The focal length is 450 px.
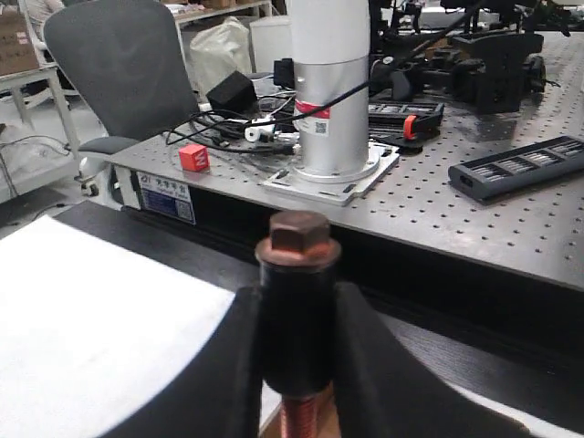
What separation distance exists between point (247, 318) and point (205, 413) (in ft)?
0.103

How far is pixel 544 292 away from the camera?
404mm

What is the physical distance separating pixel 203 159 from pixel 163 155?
115mm

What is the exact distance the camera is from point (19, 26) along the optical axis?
227.0 cm

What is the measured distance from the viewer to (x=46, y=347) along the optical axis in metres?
0.466

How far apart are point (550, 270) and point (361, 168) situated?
263 millimetres

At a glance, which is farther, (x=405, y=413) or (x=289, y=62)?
(x=289, y=62)

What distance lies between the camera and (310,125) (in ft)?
1.846

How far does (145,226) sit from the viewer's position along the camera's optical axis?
679 millimetres

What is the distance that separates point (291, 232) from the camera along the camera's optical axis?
102 millimetres

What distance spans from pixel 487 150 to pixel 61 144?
8.857ft

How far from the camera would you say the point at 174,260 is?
0.588m

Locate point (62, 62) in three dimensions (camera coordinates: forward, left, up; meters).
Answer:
(1.364, 0.702, 0.423)

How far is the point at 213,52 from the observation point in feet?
10.203

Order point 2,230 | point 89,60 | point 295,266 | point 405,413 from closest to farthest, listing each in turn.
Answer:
point 405,413 < point 295,266 < point 89,60 < point 2,230

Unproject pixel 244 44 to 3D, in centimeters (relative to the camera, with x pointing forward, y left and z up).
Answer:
(327.6, 37.5, 115.4)

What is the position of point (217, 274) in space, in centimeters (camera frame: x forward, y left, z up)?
(55.2, 9.6, -8.8)

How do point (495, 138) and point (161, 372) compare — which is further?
point (495, 138)

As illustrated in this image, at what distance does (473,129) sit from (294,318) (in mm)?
720

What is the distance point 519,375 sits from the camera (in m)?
0.382

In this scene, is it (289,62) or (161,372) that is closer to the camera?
(161,372)

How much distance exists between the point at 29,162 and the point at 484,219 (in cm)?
262.6

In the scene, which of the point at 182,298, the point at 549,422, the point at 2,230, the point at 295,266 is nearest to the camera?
the point at 295,266
